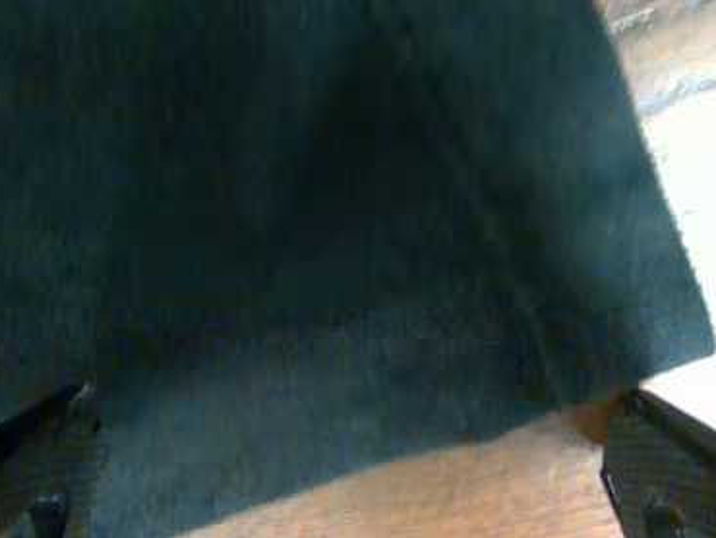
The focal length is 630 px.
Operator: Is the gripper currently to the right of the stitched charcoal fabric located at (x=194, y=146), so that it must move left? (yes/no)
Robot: Yes
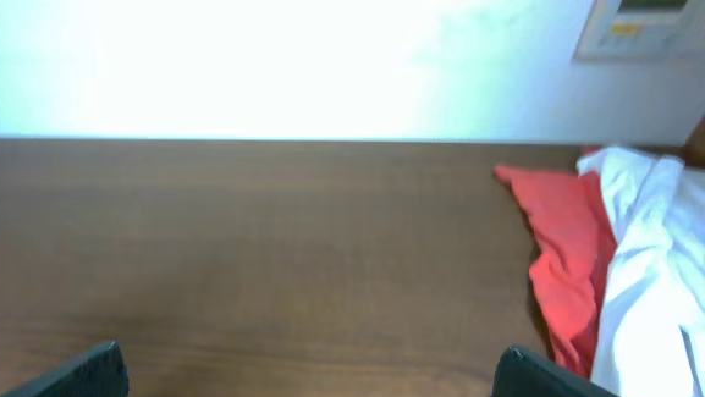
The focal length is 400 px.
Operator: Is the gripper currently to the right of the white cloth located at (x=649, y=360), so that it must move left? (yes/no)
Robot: No
